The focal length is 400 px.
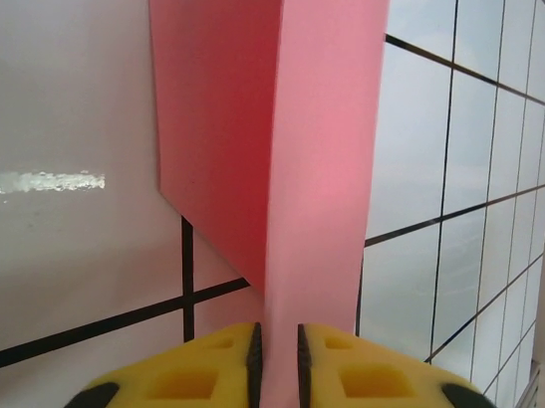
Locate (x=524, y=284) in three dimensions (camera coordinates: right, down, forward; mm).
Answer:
(312, 99, 484)

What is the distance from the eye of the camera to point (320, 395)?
61 mm

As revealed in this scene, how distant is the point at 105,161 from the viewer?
0.325 ft

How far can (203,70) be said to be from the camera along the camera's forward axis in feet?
0.355

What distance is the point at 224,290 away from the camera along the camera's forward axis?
5.24 inches

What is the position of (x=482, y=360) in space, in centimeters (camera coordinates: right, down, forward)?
(20.6, 15.3, 38.4)

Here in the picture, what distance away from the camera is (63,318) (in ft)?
0.316

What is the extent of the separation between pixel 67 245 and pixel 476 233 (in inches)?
12.45

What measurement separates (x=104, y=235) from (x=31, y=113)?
3.3 centimetres

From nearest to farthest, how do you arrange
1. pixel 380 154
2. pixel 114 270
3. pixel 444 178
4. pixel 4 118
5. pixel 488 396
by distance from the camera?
pixel 4 118, pixel 114 270, pixel 380 154, pixel 444 178, pixel 488 396

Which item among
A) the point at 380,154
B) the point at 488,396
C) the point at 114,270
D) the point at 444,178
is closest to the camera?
the point at 114,270

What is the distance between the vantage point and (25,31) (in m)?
0.083

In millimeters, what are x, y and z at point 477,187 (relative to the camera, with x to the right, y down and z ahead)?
(164, -13, 312)

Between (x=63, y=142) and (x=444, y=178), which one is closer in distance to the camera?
(x=63, y=142)

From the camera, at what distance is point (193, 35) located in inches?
4.15

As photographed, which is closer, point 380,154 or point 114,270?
point 114,270

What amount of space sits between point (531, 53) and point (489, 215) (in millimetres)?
182

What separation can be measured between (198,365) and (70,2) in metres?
0.084

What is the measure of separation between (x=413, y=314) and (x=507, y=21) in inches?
10.10

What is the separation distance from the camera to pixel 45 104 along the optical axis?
88mm

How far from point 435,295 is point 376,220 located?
0.356 feet

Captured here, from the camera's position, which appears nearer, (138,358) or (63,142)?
(63,142)

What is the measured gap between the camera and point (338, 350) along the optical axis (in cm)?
7.5
